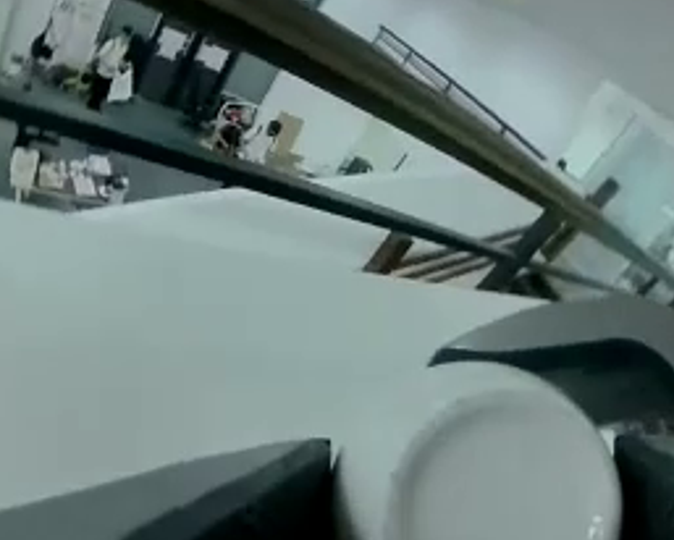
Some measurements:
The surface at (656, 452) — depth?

~55 mm

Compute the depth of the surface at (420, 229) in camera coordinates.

~779 mm

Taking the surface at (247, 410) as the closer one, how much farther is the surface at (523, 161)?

~349 mm

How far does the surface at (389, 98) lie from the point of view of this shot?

~515 mm

